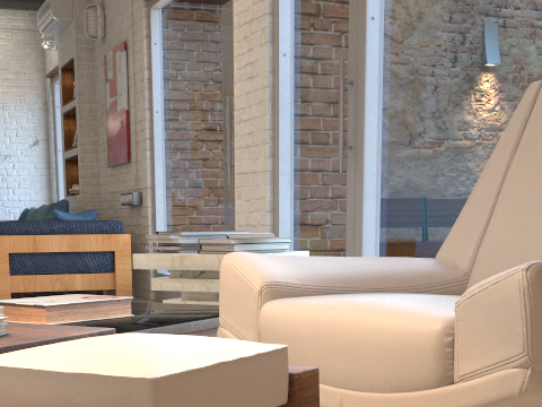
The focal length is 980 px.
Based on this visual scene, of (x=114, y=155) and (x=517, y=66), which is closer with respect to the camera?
(x=517, y=66)

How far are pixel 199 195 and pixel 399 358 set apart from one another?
5176mm

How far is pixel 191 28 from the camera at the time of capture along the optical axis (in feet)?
23.7

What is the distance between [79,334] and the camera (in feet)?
6.66

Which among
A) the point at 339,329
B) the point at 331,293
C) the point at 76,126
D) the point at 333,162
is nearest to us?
the point at 339,329

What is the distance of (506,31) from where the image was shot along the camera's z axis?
3.76 metres

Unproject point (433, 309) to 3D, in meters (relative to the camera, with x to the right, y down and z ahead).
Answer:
(0.33, 0.21, 2.02)

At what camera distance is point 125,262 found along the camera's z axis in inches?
304

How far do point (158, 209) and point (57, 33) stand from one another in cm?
313

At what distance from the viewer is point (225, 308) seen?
2505 mm

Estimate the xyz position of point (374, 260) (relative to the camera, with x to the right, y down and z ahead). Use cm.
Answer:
(28, 15, 271)

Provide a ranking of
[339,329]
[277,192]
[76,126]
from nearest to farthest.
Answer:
[339,329]
[277,192]
[76,126]

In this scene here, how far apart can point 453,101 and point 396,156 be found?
1.57 ft

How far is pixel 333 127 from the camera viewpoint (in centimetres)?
508

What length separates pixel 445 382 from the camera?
1911 millimetres

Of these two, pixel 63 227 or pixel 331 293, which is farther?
pixel 63 227

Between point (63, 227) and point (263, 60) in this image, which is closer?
point (263, 60)

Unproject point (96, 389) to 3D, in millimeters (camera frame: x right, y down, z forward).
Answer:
(-243, 253, 1346)

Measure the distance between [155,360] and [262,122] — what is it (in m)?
4.36

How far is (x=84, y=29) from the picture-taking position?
9257 millimetres

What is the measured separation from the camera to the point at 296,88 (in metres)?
5.51

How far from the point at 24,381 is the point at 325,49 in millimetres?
3944

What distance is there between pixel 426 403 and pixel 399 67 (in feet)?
8.94
